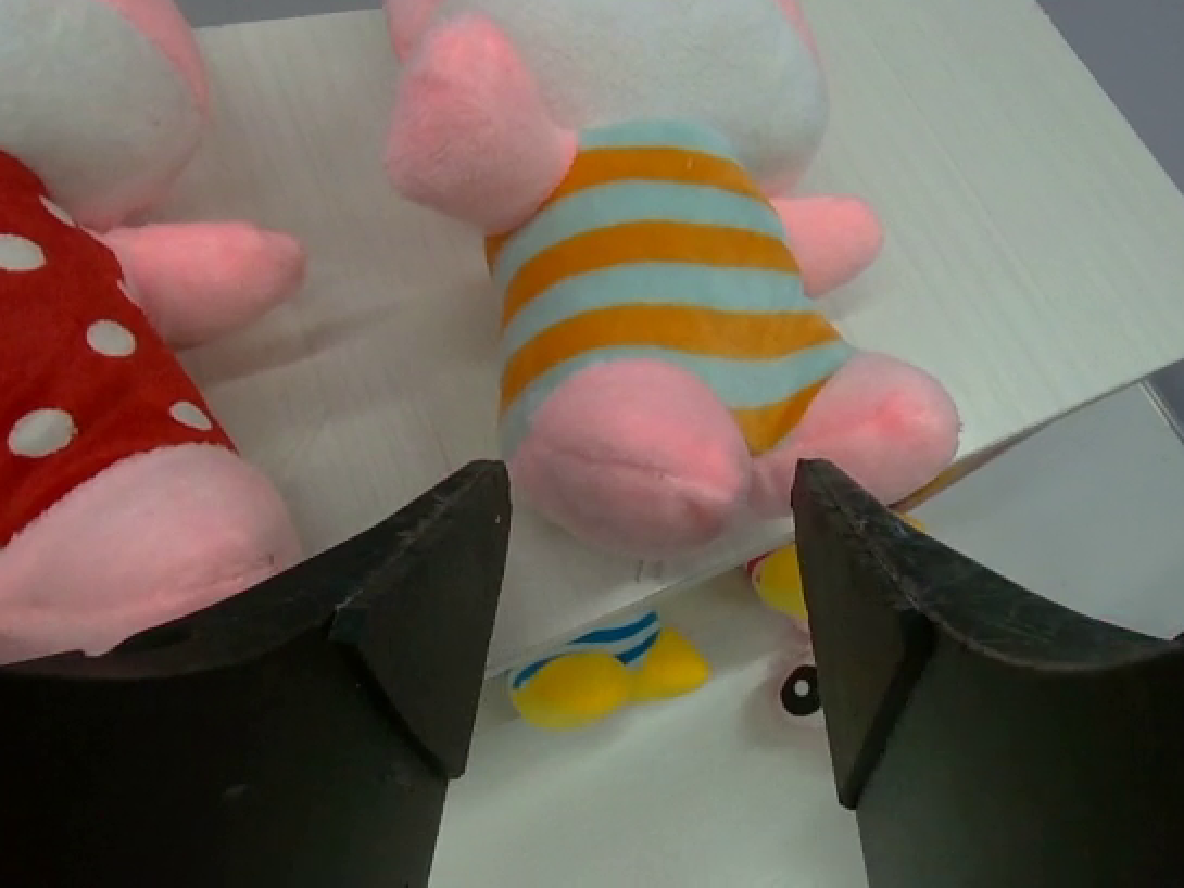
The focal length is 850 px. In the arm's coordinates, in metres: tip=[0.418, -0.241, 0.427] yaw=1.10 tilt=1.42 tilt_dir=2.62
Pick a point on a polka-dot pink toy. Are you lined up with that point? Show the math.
Polka-dot pink toy: at (70, 346)
Going straight down, the gripper lands at: (650, 471)
Error right in the image ≈ -0.097 m
Error up in the image ≈ 0.014 m
Image right, in the arm's axes = (cos(yaw), sin(yaw)) = (cos(1.10), sin(1.10)) = (0.454, 0.891)
Image up, in the arm's axes = (-sin(yaw), cos(yaw)) = (-0.891, 0.454)
Move = error right × image right + error up × image up = -0.097 × (0.454, 0.891) + 0.014 × (-0.891, 0.454) = (-0.057, -0.080) m
New position = tip + move = (0.418, -0.241) + (-0.057, -0.080) = (0.361, -0.321) m
Distance to move = √((-0.057)² + (-0.080)²) = 0.098 m
Lined up (within 0.02 m)? 0.098 ≥ 0.02, so no
